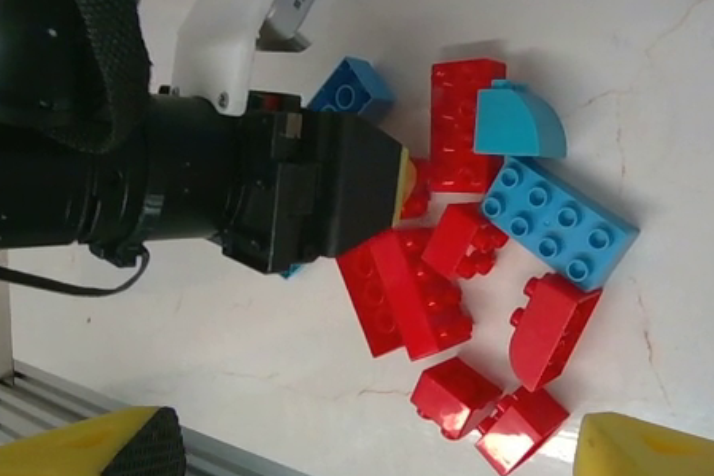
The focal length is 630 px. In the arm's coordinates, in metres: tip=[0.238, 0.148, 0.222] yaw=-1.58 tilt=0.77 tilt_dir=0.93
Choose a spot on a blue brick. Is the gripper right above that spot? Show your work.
Blue brick: at (549, 217)
Spot straight below the gripper: (687, 279)
Offset right in the picture ≈ -0.053 m
Offset up in the picture ≈ 0.026 m
Picture right, in the arm's axes = (cos(yaw), sin(yaw)) = (cos(-1.58), sin(-1.58)) = (-0.009, -1.000)
Picture up, in the arm's axes = (-sin(yaw), cos(yaw)) = (1.000, -0.009)
Move = offset right × picture right + offset up × picture up = -0.053 × (-0.009, -1.000) + 0.026 × (1.000, -0.009) = (0.026, 0.053) m
Goal = tip + move = (0.238, 0.148) + (0.026, 0.053) = (0.264, 0.201) m
Length of the move = √(0.026² + 0.053²) = 0.059 m
Lined up (within 0.02 m)? 0.059 ≥ 0.02, so no
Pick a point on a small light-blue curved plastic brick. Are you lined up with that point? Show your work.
Small light-blue curved plastic brick: at (517, 124)
Spot straight below the gripper: (687, 279)
Offset right in the picture ≈ -0.064 m
Offset up in the picture ≈ 0.065 m
Picture right, in the arm's axes = (cos(yaw), sin(yaw)) = (cos(-1.58), sin(-1.58)) = (-0.009, -1.000)
Picture up, in the arm's axes = (-sin(yaw), cos(yaw)) = (1.000, -0.009)
Move = offset right × picture right + offset up × picture up = -0.064 × (-0.009, -1.000) + 0.065 × (1.000, -0.009) = (0.066, 0.063) m
Goal = tip + move = (0.238, 0.148) + (0.066, 0.063) = (0.304, 0.211) m
Length of the move = √(0.066² + 0.063²) = 0.091 m
Lined up (within 0.02 m)? 0.091 ≥ 0.02, so no
